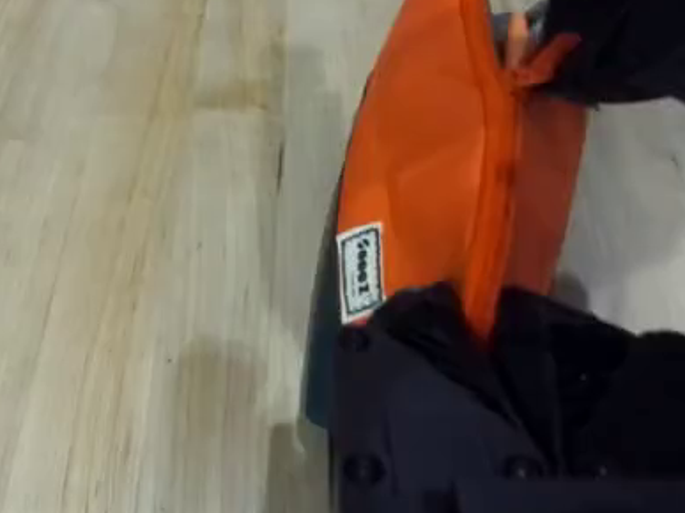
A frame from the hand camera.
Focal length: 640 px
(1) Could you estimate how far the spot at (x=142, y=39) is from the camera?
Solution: approx. 34.3 cm
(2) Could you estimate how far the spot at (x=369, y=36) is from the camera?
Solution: approx. 36.7 cm
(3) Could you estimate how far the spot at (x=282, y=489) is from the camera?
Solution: approx. 24.0 cm
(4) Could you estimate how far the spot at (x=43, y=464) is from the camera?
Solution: approx. 23.2 cm
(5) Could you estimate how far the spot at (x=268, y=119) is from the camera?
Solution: approx. 32.7 cm
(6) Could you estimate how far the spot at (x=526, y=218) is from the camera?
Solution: approx. 21.7 cm
